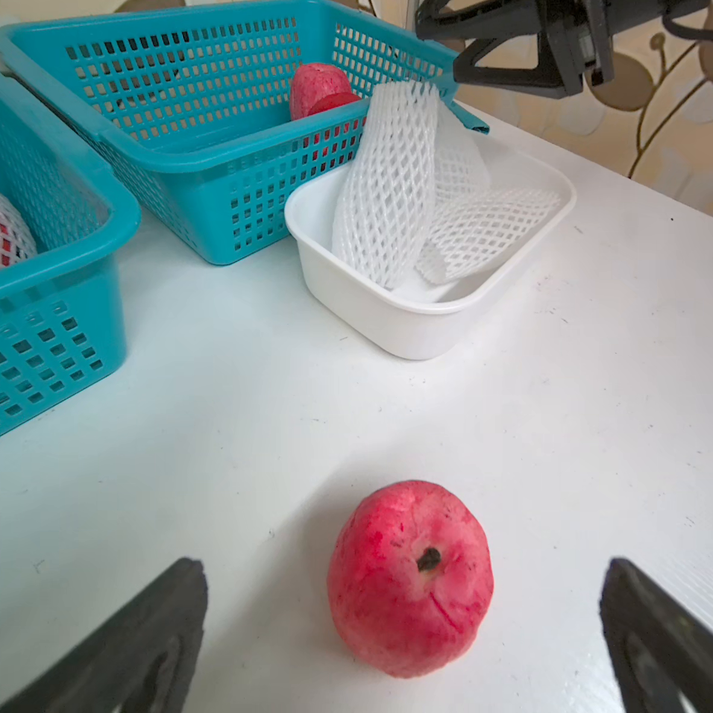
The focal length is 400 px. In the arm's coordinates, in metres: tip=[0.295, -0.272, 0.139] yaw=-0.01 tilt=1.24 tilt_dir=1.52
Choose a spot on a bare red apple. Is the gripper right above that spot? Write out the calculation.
Bare red apple: pixel (410, 578)
Spot straight below the gripper: (379, 642)
Offset right in the image: about 0.010 m
Offset up in the image: about 0.016 m
Image right, in the arm's axes = (cos(yaw), sin(yaw)) = (cos(-0.01), sin(-0.01)) = (1.000, -0.010)
Image up, in the arm's axes = (-sin(yaw), cos(yaw)) = (0.010, 1.000)
Move = offset right * image right + offset up * image up = 0.010 * (1.000, -0.010) + 0.016 * (0.010, 1.000) = (0.010, 0.016) m
New position = tip + move = (0.295, -0.272) + (0.010, 0.016) = (0.305, -0.256) m
Length of the move = sqrt(0.010^2 + 0.016^2) = 0.019 m
Lined up (within 0.02 m)? 0.019 < 0.02, so yes
